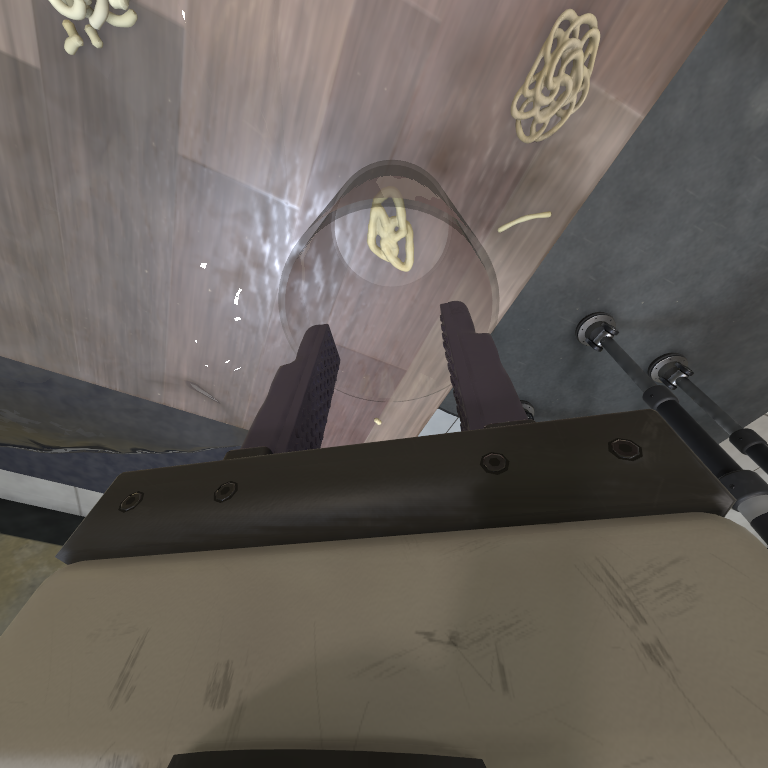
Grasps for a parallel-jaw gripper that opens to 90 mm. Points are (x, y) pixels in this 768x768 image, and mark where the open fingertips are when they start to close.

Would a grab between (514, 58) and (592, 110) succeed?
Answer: Yes

